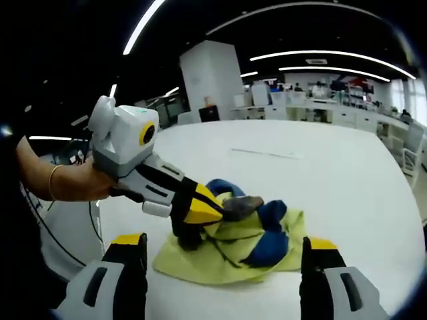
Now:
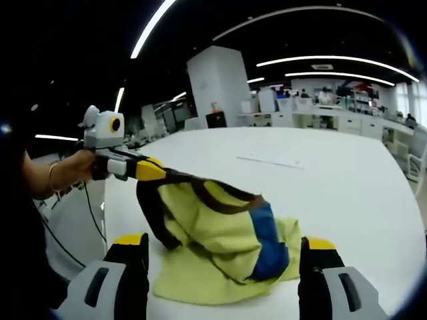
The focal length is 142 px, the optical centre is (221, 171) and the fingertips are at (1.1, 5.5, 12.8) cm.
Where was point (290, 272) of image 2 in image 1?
[289, 261]
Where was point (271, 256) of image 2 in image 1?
[271, 244]
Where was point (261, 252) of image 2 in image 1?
[260, 240]
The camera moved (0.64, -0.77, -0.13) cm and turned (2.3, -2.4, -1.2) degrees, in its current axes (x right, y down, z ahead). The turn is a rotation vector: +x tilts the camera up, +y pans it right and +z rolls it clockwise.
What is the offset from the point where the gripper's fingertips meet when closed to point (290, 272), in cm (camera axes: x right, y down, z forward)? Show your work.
Match in image 1: (289, 261)
Lens distortion: too large to triangulate
Depth ≈ 14.7 cm
Right of the camera ≈ 9.9 cm
Down from the camera ≈ 14.4 cm
From the fingertips = (right, down, depth) - fingertips = (9.9, 14.4, 14.7) - (1.1, 5.5, 12.8) = (8.8, 8.9, 1.9) cm
Would the fingertips close on that exact spot? no
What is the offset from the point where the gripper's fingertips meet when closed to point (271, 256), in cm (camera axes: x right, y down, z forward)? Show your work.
Match in image 1: (271, 244)
Lens distortion: too large to triangulate
Depth ≈ 15.0 cm
Right of the camera ≈ 6.4 cm
Down from the camera ≈ 10.8 cm
From the fingertips = (right, down, depth) - fingertips = (6.4, 10.8, 15.0) - (1.1, 5.5, 12.8) = (5.3, 5.3, 2.2) cm
Would the fingertips close on that exact spot? no
